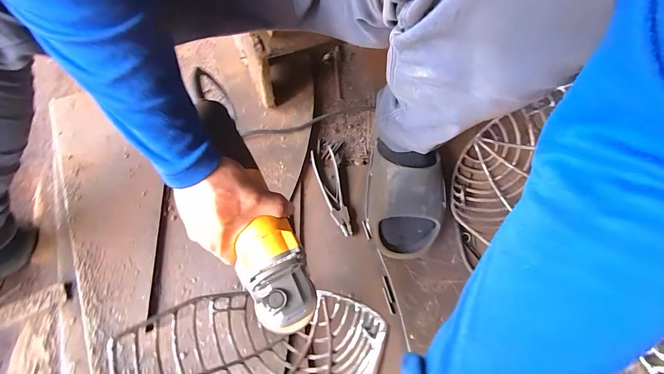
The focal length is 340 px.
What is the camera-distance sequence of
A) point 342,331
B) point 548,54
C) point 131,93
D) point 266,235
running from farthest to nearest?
point 342,331 → point 266,235 → point 131,93 → point 548,54

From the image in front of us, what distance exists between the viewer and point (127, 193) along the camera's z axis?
0.532 m

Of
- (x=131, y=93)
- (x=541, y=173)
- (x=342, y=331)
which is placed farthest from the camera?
(x=342, y=331)

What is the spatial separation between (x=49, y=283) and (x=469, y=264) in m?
0.618

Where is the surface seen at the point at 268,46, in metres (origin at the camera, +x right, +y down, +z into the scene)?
(-0.096, -0.212, 0.511)

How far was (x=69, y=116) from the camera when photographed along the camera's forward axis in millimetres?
576

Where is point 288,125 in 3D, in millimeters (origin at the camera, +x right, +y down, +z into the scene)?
(-79, -110, 608)

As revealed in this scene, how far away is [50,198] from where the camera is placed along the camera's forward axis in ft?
1.775

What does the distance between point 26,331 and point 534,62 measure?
65.0 centimetres

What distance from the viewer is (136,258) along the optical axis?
0.488 meters

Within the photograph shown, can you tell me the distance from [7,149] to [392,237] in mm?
474

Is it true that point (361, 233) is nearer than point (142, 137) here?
No

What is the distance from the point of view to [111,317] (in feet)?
1.470

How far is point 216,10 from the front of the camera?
38.8 centimetres

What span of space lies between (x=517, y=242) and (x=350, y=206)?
0.369 m

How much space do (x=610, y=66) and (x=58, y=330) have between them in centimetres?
63.2

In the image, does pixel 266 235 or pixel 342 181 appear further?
pixel 342 181

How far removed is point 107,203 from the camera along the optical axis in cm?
52.1

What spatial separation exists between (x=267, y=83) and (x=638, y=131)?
49.1cm

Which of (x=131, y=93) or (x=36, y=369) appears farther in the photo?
(x=36, y=369)

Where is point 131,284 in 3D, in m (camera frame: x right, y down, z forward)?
(-0.279, 0.136, 0.470)

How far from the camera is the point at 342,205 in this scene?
0.556 meters

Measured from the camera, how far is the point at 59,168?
21.59 inches
